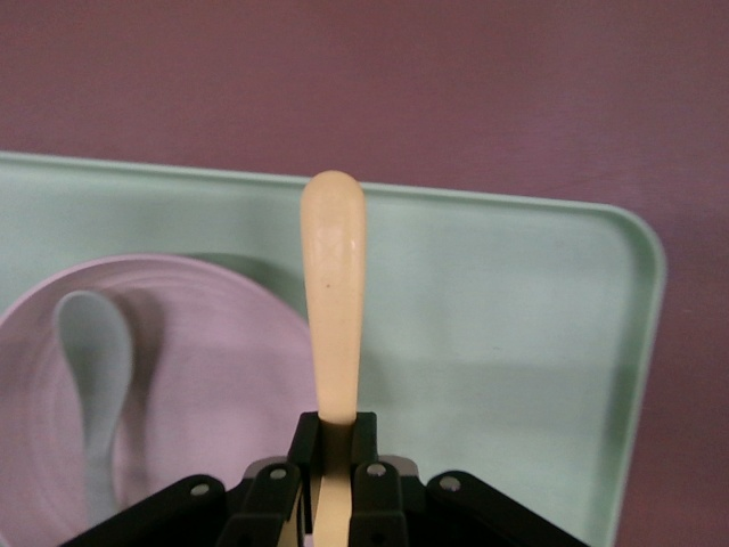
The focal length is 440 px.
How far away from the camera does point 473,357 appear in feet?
0.75

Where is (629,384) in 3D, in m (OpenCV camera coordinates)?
(0.135, 0.056, 0.225)

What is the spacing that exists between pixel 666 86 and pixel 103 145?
27.8cm

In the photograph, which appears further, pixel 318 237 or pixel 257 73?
pixel 257 73

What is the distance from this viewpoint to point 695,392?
230 mm

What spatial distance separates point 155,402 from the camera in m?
0.23

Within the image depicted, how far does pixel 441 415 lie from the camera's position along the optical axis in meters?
0.23

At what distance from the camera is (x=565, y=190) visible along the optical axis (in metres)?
0.22

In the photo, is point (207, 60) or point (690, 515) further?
point (690, 515)

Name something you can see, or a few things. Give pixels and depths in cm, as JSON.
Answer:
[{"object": "tray", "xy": [512, 341], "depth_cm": 22.6}, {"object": "plate", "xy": [193, 365], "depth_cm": 23.0}]

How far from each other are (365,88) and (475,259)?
0.327ft

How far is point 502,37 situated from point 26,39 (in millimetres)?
231

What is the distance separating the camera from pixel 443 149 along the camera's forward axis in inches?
8.49

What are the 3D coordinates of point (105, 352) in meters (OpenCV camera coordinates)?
(-0.129, 0.038, 0.215)

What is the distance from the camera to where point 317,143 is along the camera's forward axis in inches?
8.55

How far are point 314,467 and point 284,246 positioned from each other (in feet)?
0.38

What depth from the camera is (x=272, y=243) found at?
0.22 m

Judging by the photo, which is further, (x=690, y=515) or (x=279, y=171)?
(x=690, y=515)
